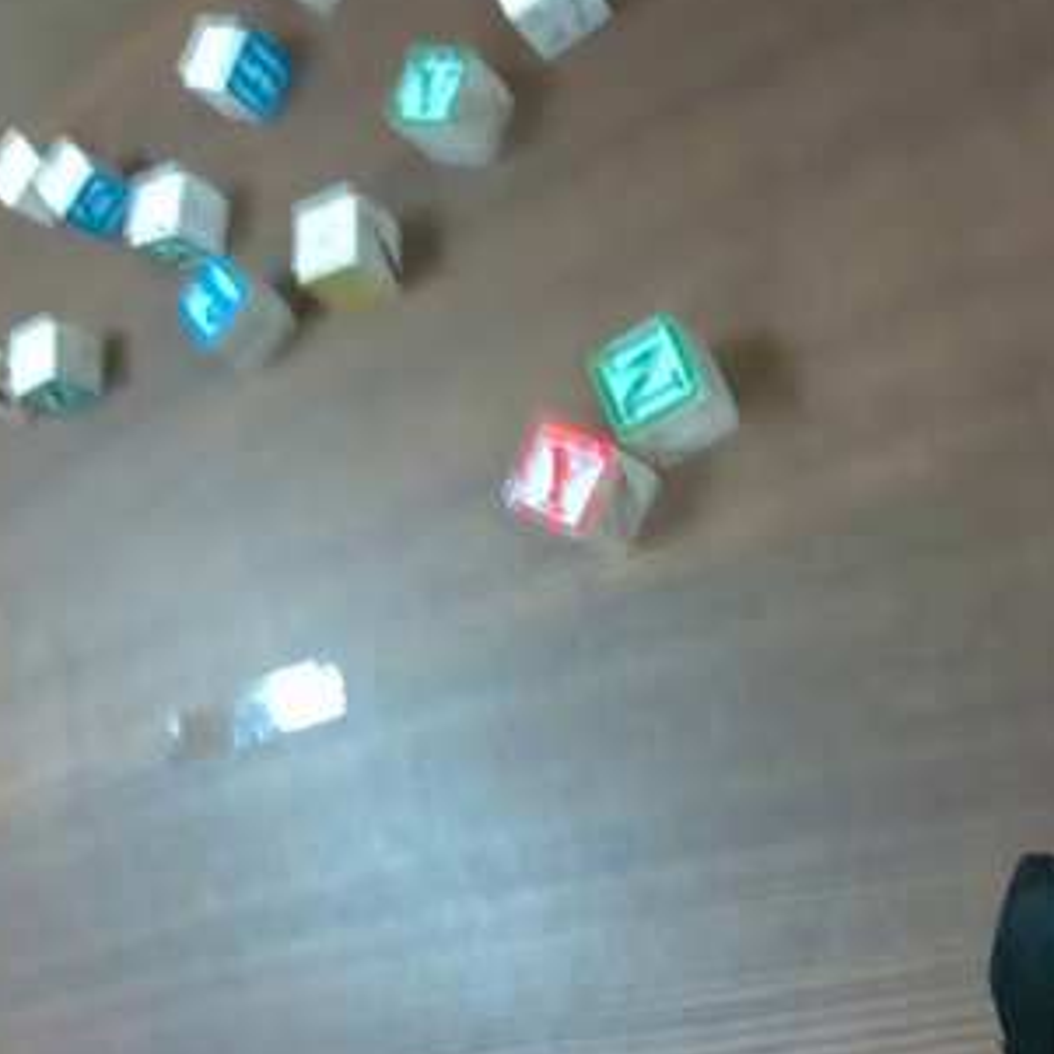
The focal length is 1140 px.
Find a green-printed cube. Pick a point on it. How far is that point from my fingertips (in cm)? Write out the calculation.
Where the fingertips would meet: pixel (444, 909), depth: about 9.5 cm
Green-printed cube: pixel (656, 376), depth: about 33.9 cm
Forward = object depth - fingertip depth = 33.9 - 9.5 = 24.4 cm
Right of the fingertips: about 6.3 cm
Down from the fingertips: about -6.9 cm
Distance = sqrt(forward^2 + right^2 + down^2) = sqrt(24.4^2 + 6.3^2 + (-6.9)^2) = 26.1 cm
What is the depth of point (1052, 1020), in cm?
8.6
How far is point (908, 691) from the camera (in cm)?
30.6
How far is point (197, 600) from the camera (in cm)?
47.2
